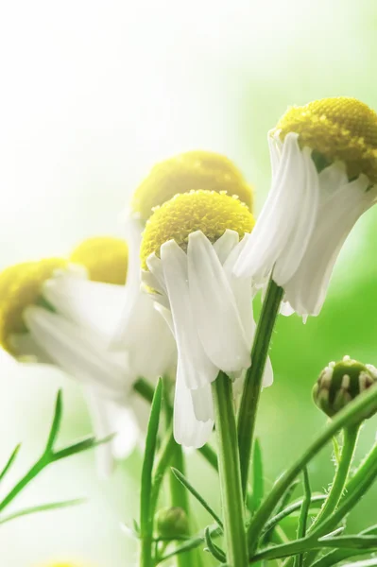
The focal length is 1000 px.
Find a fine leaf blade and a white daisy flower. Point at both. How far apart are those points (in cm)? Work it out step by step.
Fine leaf blade: pixel (197, 495), depth ≈ 6.3 cm
White daisy flower: pixel (201, 299), depth ≈ 6.4 cm
Difference across the image ≈ 1.2 cm
Depth difference = 6.4 − 6.3 = 0.1 cm
Total distance = √(difference across the image² + depth difference²) = √(1.2² + 0.1²) = 1.2 cm
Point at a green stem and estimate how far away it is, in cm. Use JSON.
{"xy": [255, 378], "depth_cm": 6.2}
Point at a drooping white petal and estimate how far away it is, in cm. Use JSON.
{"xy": [185, 319], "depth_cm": 6.4}
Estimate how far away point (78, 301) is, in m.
0.087
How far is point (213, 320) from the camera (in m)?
0.063
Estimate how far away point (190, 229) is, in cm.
6.5
